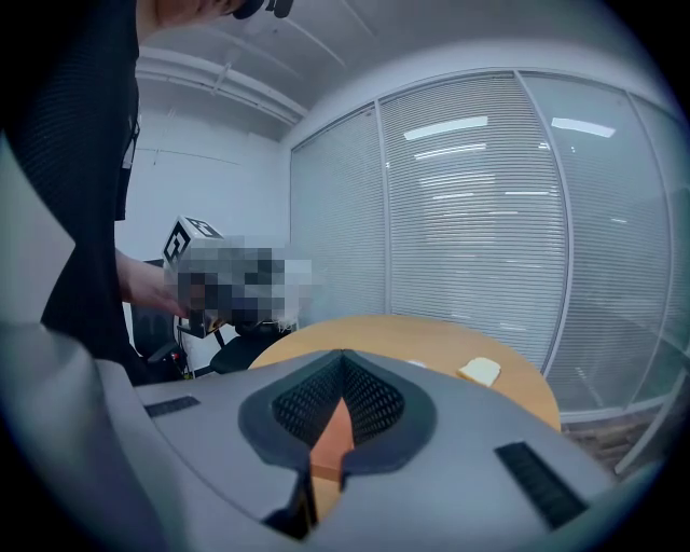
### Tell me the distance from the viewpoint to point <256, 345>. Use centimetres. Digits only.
112

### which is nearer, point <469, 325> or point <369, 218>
point <469, 325>

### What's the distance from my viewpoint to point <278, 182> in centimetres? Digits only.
179

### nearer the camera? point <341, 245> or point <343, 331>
point <343, 331>

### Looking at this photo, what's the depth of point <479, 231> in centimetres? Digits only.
73

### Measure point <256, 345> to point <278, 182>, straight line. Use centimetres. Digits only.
182

